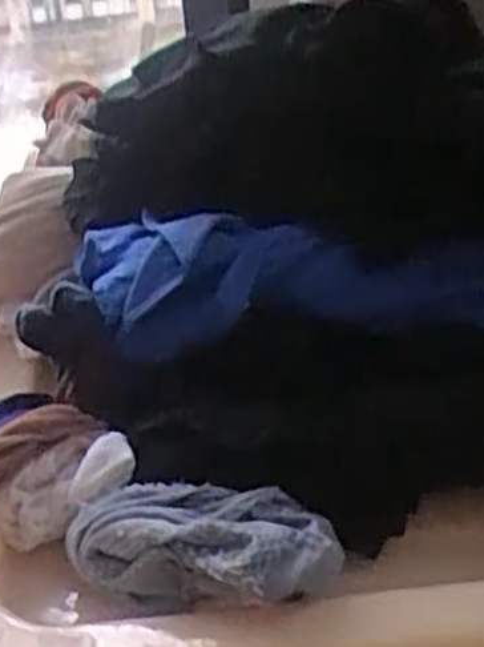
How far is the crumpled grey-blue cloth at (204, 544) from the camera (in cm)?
45.1
